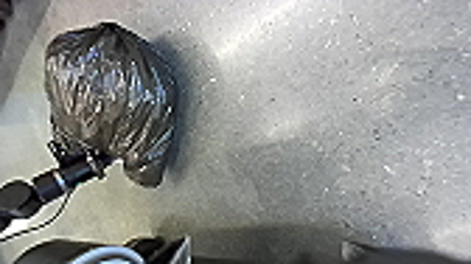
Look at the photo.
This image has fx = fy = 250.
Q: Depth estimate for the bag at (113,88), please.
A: Looks like 45.4 centimeters.
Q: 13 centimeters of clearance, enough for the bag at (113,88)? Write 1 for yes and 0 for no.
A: 0
